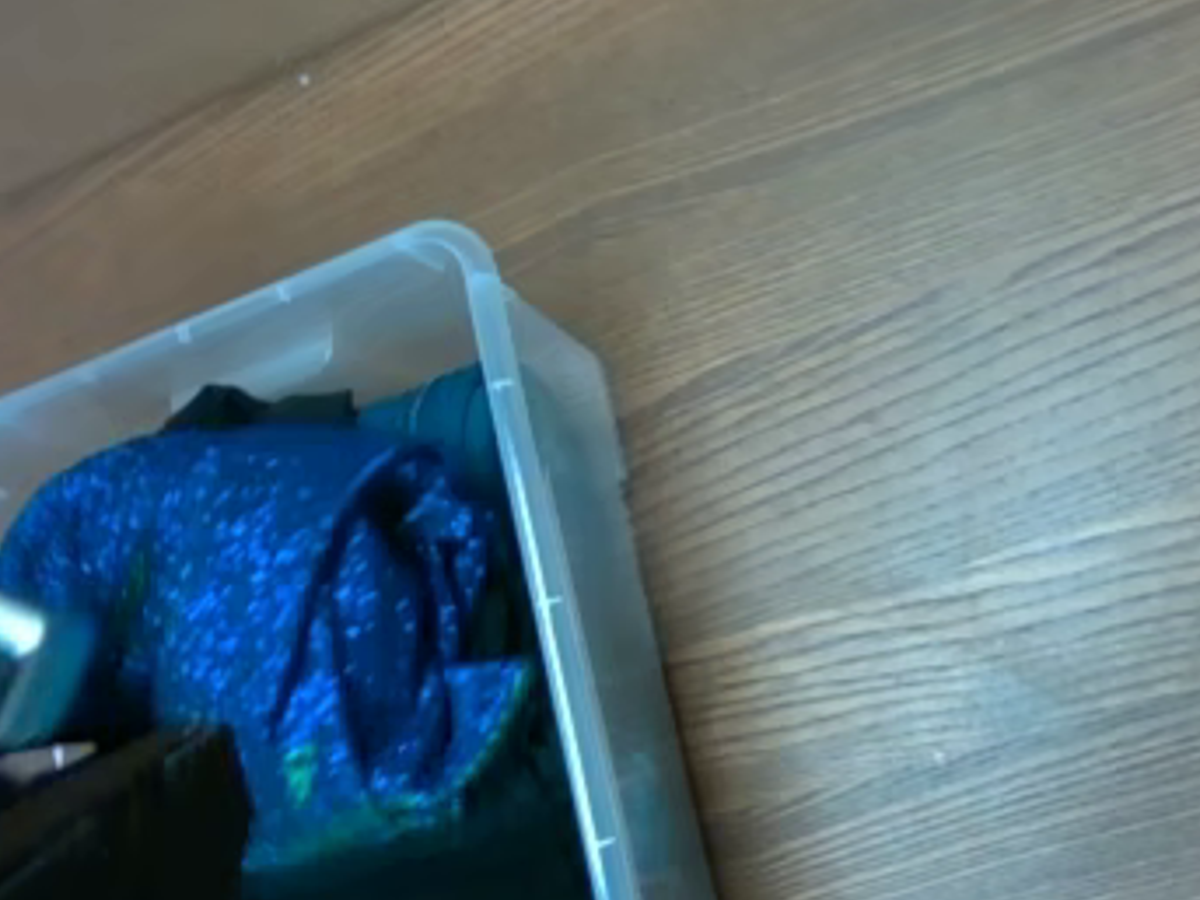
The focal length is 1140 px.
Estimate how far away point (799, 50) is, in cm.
55.3
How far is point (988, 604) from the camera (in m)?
0.476
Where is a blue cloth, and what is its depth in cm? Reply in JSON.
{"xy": [271, 551], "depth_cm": 40.3}
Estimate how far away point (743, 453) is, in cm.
52.2
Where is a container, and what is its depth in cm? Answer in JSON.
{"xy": [404, 309], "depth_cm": 46.8}
